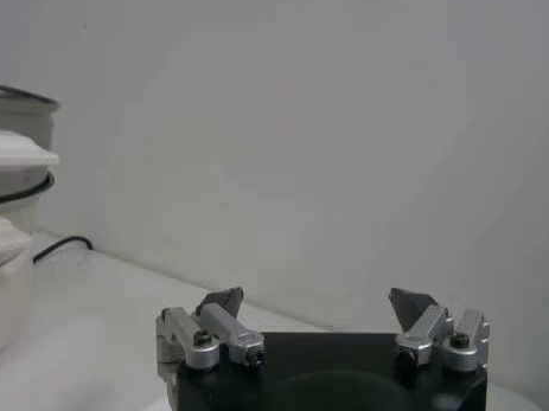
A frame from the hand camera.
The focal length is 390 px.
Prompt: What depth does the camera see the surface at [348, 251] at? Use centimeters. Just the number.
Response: 48.6

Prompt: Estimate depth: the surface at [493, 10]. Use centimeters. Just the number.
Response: 39.7

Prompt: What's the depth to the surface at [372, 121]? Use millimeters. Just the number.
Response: 454

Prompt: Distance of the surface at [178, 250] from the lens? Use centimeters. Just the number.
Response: 56.8

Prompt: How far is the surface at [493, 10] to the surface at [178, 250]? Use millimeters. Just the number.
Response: 492

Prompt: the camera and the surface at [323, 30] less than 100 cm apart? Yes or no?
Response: Yes

